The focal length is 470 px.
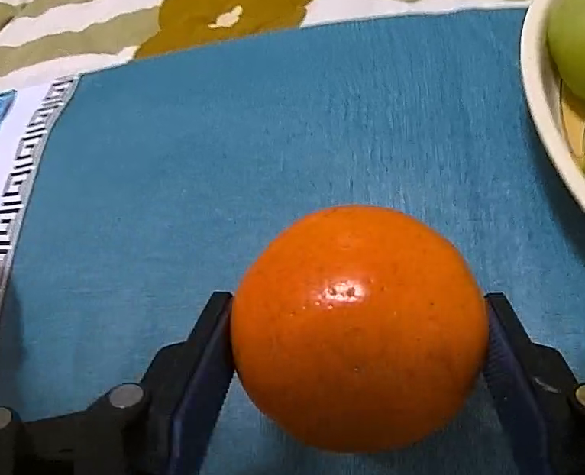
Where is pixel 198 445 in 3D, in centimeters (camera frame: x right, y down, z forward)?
(-1.8, 3.9, 8.1)

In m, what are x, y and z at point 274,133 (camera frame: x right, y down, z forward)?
(-0.008, -0.046, 0.206)

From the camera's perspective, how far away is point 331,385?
0.299 feet

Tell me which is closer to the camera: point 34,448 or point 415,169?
point 34,448

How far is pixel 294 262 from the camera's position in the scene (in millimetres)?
99

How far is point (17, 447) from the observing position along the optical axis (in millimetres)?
64

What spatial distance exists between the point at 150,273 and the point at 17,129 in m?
0.166

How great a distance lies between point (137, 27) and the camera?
609mm

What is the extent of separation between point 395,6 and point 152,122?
1.236 ft

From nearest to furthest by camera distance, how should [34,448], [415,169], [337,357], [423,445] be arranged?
[34,448] → [337,357] → [423,445] → [415,169]

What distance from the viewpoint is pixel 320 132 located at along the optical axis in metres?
0.199

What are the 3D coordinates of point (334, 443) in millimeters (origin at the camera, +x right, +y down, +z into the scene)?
(8, 46, 97)

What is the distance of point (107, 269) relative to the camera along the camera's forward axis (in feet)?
0.653

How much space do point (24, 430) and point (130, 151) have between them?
0.176m

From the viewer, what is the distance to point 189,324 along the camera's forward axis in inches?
6.96

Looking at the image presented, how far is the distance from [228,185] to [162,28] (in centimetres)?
49.5

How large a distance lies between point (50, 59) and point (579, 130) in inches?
29.66

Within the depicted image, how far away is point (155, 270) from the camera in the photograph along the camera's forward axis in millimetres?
191

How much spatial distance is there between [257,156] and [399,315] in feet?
0.422

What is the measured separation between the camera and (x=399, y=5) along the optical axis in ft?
1.586

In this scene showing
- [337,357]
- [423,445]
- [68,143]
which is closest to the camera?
[337,357]

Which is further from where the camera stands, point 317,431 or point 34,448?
point 317,431

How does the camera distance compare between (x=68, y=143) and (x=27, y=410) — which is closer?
(x=27, y=410)
